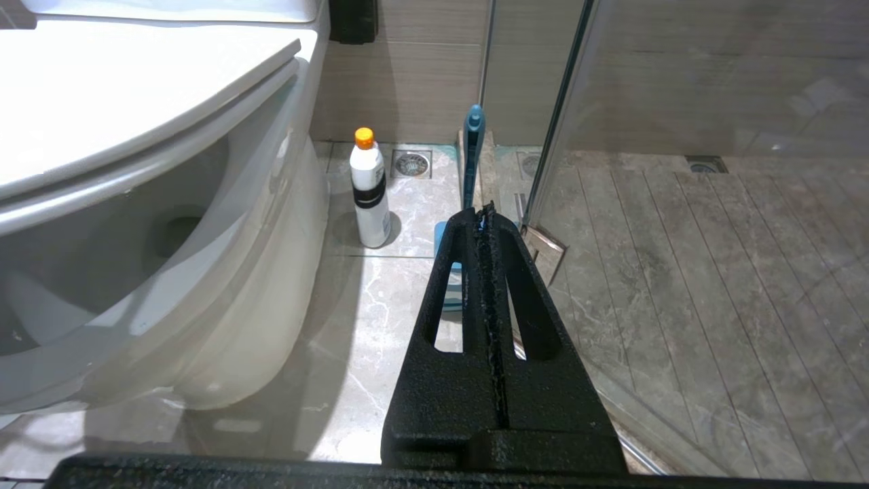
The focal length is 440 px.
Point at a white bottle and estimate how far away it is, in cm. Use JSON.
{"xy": [366, 158], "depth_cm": 69.9}
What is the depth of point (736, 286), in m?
0.395
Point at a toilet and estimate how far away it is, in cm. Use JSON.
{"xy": [164, 192], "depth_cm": 64.4}
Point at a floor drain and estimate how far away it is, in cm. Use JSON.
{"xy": [411, 167], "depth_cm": 95.1}
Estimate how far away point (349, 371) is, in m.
0.697
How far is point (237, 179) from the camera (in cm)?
45.1
